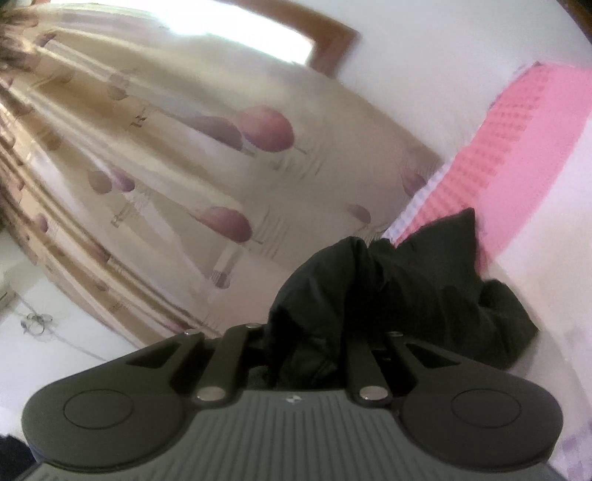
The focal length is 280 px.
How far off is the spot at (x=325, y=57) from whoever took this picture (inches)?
18.9 inches
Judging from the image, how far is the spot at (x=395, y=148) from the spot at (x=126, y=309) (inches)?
53.1 inches
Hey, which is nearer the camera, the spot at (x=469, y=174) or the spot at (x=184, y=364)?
the spot at (x=184, y=364)
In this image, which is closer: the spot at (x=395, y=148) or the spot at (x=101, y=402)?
the spot at (x=101, y=402)
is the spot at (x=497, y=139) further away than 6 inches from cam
yes
